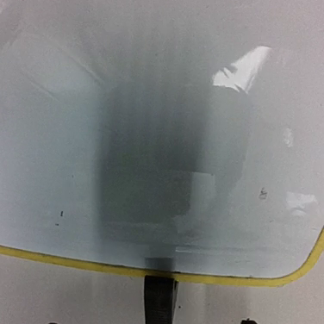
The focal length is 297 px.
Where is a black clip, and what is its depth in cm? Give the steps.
Position in the image: (160, 302)
Edge pixels: (143, 302), (175, 304)
Apparent span = sqrt((175 - 143)^2 + (304 - 302)^2) = 32 px
True span ≈ 1.5 cm
Depth = focal length * true span / apparent span = 297 * 1.5 / 32 = 13.9 cm
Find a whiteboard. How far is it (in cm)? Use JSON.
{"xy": [141, 109], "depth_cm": 9.4}
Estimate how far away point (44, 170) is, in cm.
11.0
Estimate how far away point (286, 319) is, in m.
0.150
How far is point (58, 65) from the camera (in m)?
0.087
